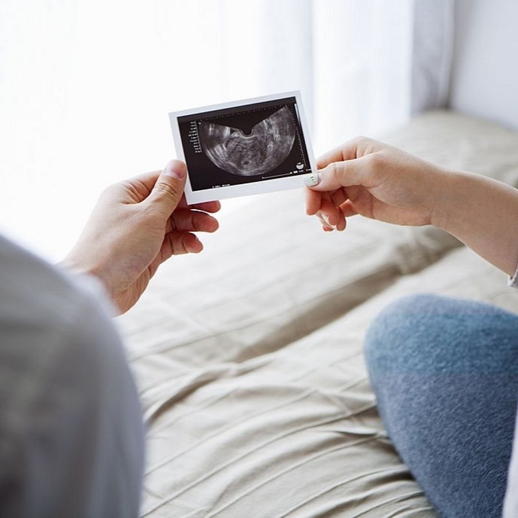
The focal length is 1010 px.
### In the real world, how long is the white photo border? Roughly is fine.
4 inches

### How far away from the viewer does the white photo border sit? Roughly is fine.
33 inches

